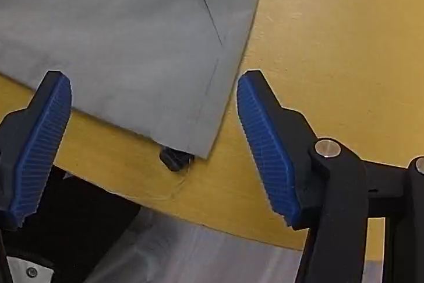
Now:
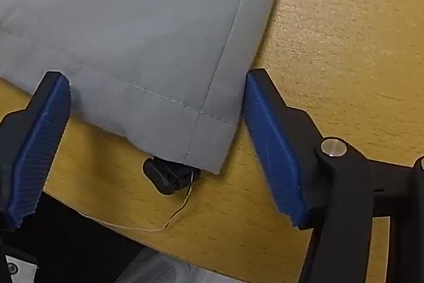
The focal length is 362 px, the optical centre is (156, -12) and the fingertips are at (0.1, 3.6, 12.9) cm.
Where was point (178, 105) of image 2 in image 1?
[178, 118]
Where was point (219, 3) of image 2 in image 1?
[207, 53]
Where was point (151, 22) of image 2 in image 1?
[160, 63]
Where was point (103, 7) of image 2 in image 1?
[125, 49]
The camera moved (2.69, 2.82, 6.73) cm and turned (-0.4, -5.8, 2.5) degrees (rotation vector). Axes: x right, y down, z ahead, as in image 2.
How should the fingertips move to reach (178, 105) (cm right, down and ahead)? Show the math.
Same point in image 1: (178, 118)
Lens distortion: small
Without the rotation = (178, 118) rotated by (0.4, 5.8, -2.5) degrees = (221, 115)
Disparity in x = 221 − 178 = 43 px
Pixels from centre = 221 − 156 = 65 px
Depth = (focal length × move right − pixels from centre × move ahead) / disparity = (362 × 2.69 − 65 × 6.73) / 43 = (973.78 − 437.45) / 43 = 536.33 / 43 = 12.5 cm
Right of the camera ≈ 0.8 cm
Down from the camera ≈ 4.2 cm
Offset = (right, down, depth) − fingertips = (0.8, 4.2, 12.5) − (0.1, 3.6, 12.9) = (0.7, 0.6, -0.4) cm
Is that point where the fingertips would close? yes
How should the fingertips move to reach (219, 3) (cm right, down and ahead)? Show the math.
Same point in image 1: (207, 53)
Lens distortion: small
Without the rotation = (207, 53) rotated by (0.4, 5.8, -2.5) degrees = (248, 49)
Disparity in y = 49 − 3 = 46 px
Pixels from centre = 49 − (-12) = 61 px
Depth = (focal length × move down − pixels from centre × move ahead) / disparity = (362 × 2.82 − 61 × 6.73) / 46 = (1020.84 − 410.53) / 46 = 610.31 / 46 = 13.3 cm
Right of the camera = (x − centre x) × depth / focal length = (219 − 156) × 13.3 / 362 = 2.3 cm
Down from the camera = (y − centre y) × depth / focal length = (3 − (-12)) × 13.3 / 362 = 0.6 cm
Offset = (right, down, depth) − fingertips = (2.3, 0.6, 13.3) − (0.1, 3.6, 12.9) = (2.2, -3.0, 0.4) cm
Is that point where the fingertips would close? no
